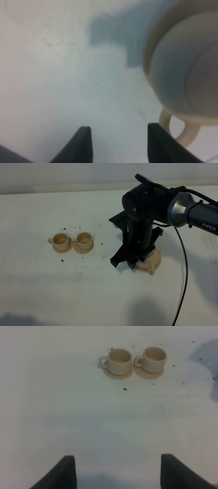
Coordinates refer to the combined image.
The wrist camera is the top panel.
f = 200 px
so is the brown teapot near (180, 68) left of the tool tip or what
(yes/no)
No.
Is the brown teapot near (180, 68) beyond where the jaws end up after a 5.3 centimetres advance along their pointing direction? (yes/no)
No.
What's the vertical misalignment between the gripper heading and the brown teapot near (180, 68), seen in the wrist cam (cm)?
Up 2.8 centimetres.
